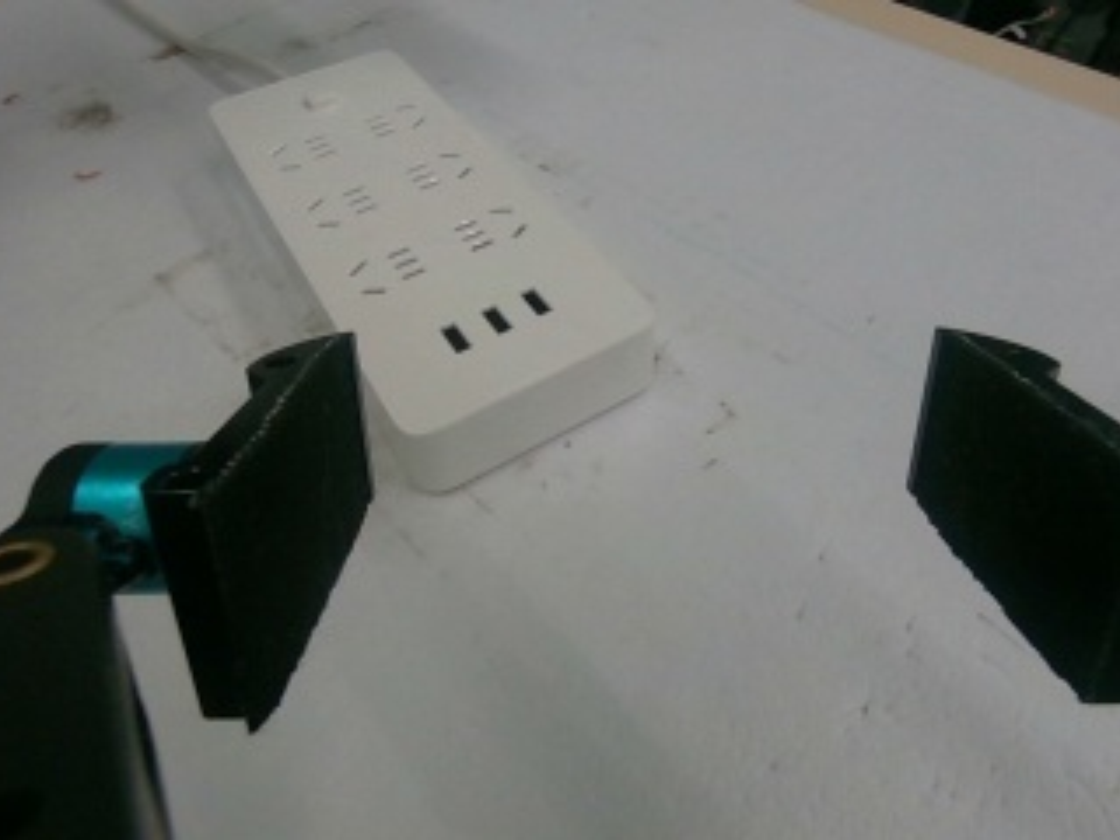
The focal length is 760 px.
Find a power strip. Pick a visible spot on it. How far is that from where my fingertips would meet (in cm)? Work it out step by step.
Where the fingertips would meet: at (640, 463), depth ~ 11.2 cm
Power strip: at (495, 320), depth ~ 23.3 cm
Forward = object depth - fingertip depth = 23.3 - 11.2 = 12.1 cm
Right of the fingertips ~ -3.5 cm
Down from the fingertips ~ -3.7 cm
Straight-line distance = sqrt(forward**2 + right**2 + down**2) = sqrt(12.1**2 + (-3.5)**2 + (-3.7)**2) = 13.1 cm
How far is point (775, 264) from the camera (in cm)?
29.0
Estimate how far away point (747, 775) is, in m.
0.178
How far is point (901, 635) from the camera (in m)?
0.198
